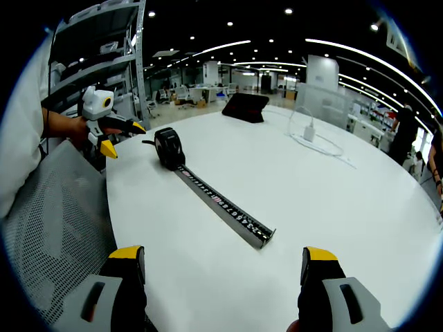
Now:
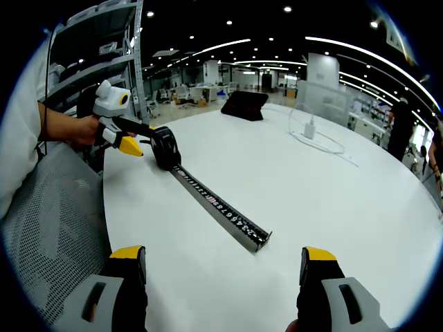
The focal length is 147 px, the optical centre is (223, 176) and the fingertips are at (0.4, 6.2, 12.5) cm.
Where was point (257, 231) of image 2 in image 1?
[261, 229]
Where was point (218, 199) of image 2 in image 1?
[223, 199]
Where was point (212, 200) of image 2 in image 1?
[218, 199]
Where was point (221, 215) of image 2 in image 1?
[226, 214]
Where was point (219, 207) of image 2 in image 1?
[224, 207]
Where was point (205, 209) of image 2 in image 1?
[211, 208]
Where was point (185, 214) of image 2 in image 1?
[188, 213]
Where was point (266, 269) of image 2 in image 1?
[268, 266]
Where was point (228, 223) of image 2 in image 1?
[234, 221]
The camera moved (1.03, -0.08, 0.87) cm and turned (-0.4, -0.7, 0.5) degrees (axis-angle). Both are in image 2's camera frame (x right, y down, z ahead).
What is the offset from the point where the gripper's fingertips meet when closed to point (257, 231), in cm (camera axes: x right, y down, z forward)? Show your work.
Match in image 1: (261, 229)
Lens distortion: small
Without the rotation = (261, 229) rotated by (0.4, 0.7, -0.5) degrees = (263, 228)
Shift in x = 263 − 257 = 6 px, too small to triangulate
Depth by eye ≈ 16.6 cm
Right of the camera ≈ 4.1 cm
Down from the camera ≈ 6.7 cm
Offset = (right, down, depth) − fingertips = (4.1, 6.7, 16.6) − (0.4, 6.2, 12.5) = (3.7, 0.5, 4.1) cm
Would the fingertips close on that exact spot? no
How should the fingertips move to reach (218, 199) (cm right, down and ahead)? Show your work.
Match in image 1: (223, 199)
Lens distortion: small
Without the rotation = (223, 199) rotated by (0.4, 0.7, -0.5) degrees = (225, 198)
Shift in x = 225 − 218 = 7 px, too small to triangulate
Depth by eye ≈ 21.5 cm
Right of the camera ≈ -0.8 cm
Down from the camera ≈ 3.5 cm
Offset = (right, down, depth) − fingertips = (-0.8, 3.5, 21.5) − (0.4, 6.2, 12.5) = (-1.2, -2.7, 9.0) cm
Would the fingertips close on that exact spot? no
